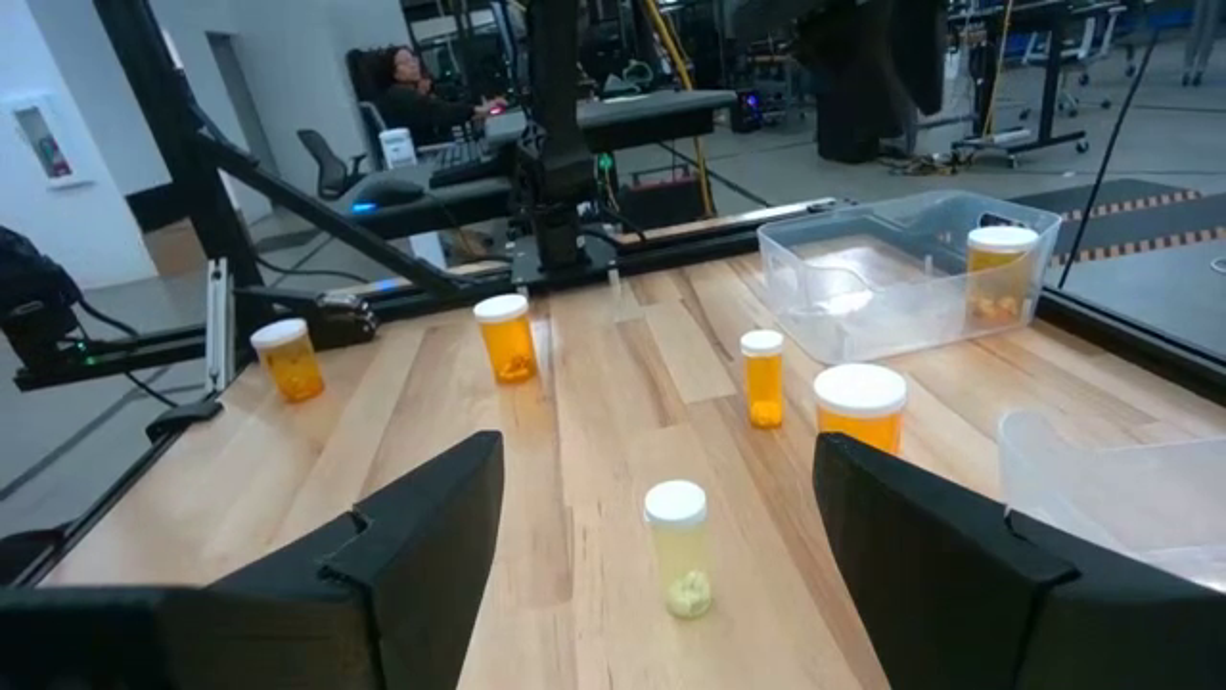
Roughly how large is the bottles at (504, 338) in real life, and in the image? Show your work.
Physical size ≈ 7.5 cm
Edge pixels: (499, 296), (510, 382)
Apparent size = sqrt((510 - 499)^2 + (382 - 296)^2) = 87 px
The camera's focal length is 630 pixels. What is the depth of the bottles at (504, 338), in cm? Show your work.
Distance = focal length * physical size / apparent size = 630 * 7.5 / 87 = 54.3 cm
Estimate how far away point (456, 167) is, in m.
1.204
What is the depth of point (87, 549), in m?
0.416
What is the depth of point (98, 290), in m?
4.280
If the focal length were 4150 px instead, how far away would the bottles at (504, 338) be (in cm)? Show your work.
Distance = focal length * physical size / apparent size = 4150 * 7.5 / 87 = 357.8 cm
